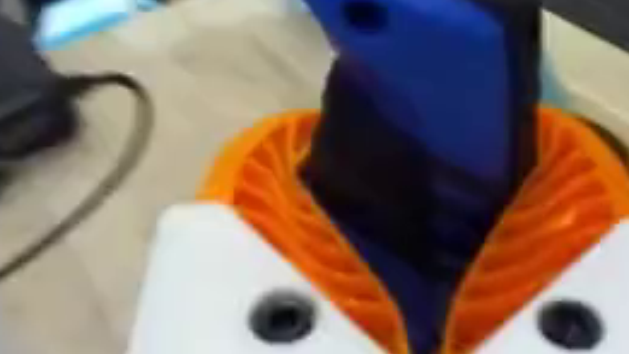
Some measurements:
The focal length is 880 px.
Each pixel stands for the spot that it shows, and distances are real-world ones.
> What's the as-the-crow-flies distance from point (61, 287) to point (172, 111)? Roughly is fine. Reply in plain English.
The 3D distance between point (61, 287) and point (172, 111) comes to 25 cm.
> What's the as-the-crow-flies distance from point (107, 215) to point (20, 169)? Roughly is fine. Reply in plain English.
The 3D distance between point (107, 215) and point (20, 169) comes to 12 cm.
> What's the as-the-crow-flies distance from point (148, 136) to point (114, 128)? Roughly is fine. Reply in plain English.
The 3D distance between point (148, 136) and point (114, 128) comes to 4 cm.
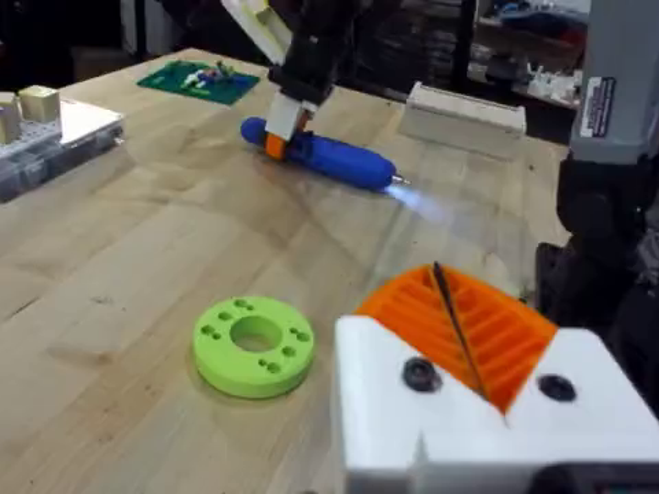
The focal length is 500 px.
> What's the as-the-crow-flies distance from point (210, 384) to point (268, 291)? Roughly is fine. Reply in plain English.
The 3D distance between point (210, 384) and point (268, 291) comes to 11 cm.
> What's the as-the-crow-flies distance from point (26, 437) to point (150, 266)? Roughly is fine. Reply in plain English.
The 3D distance between point (26, 437) and point (150, 266) comes to 17 cm.
> What's the as-the-crow-flies distance from point (36, 172) to point (521, 280)? Roughly is fine. Reply in plain English.
The 3D distance between point (36, 172) and point (521, 280) comes to 50 cm.
